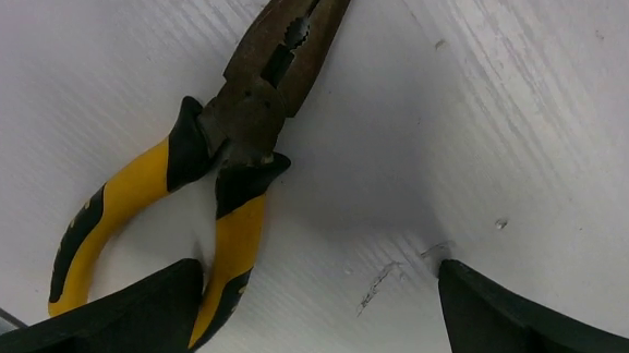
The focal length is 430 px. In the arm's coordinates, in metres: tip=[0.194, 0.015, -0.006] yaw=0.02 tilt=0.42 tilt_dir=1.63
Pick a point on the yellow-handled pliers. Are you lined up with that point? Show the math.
Yellow-handled pliers: pixel (274, 68)
Going straight down, the gripper lands at: (319, 266)
Error right in the image ≈ -0.010 m
Error up in the image ≈ 0.068 m
Image right, in the arm's axes = (cos(yaw), sin(yaw)) = (cos(0.02), sin(0.02)) = (1.000, 0.020)
Image up, in the arm's axes = (-sin(yaw), cos(yaw)) = (-0.020, 1.000)
Move = error right × image right + error up × image up = -0.010 × (1.000, 0.020) + 0.068 × (-0.020, 1.000) = (-0.011, 0.068) m
Goal = tip + move = (0.194, 0.015) + (-0.011, 0.068) = (0.183, 0.083) m
Length of the move = √((-0.011)² + 0.068²) = 0.069 m
Lined up (within 0.02 m)? 0.069 ≥ 0.02, so no
